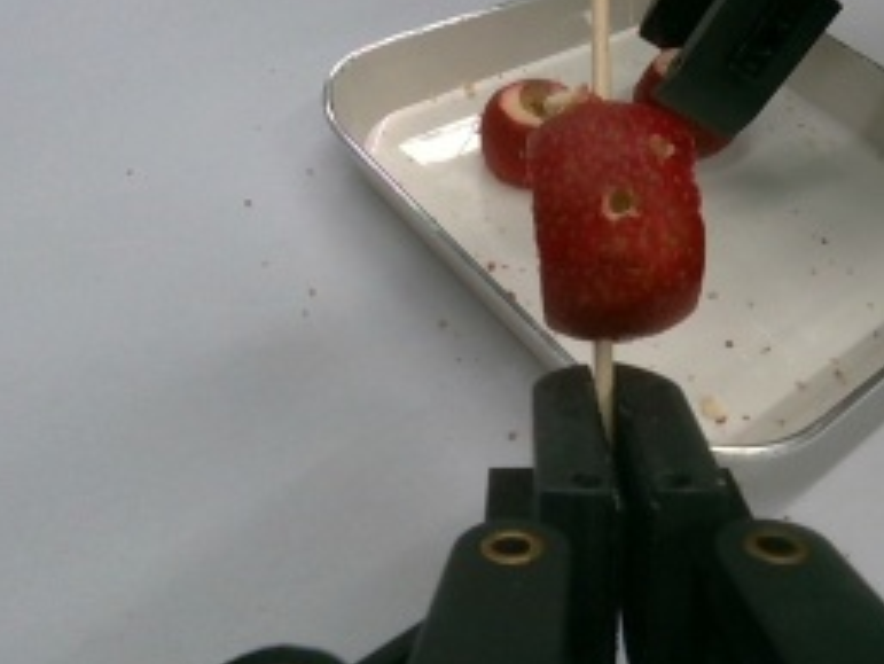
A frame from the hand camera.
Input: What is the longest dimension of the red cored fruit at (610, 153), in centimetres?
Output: ~2.6 centimetres
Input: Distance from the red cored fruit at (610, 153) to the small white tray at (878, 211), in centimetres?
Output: ~15.7 centimetres
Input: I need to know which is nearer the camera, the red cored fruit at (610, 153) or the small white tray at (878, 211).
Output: the red cored fruit
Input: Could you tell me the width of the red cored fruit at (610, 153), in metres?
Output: ~0.017 metres
